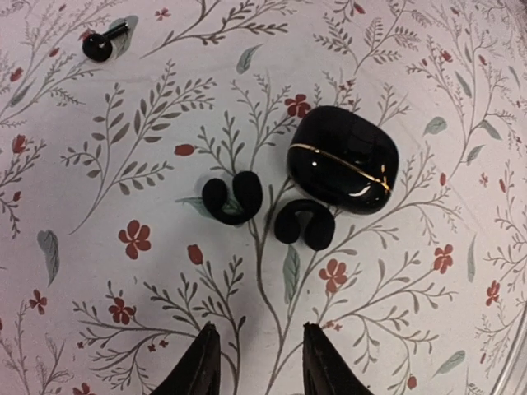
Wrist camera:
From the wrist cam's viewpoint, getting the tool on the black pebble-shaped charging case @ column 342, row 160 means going up.
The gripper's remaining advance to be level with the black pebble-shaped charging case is 5.0 cm.
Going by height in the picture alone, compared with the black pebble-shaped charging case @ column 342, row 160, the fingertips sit lower.
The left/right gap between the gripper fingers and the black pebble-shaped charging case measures 3.5 cm to the right.
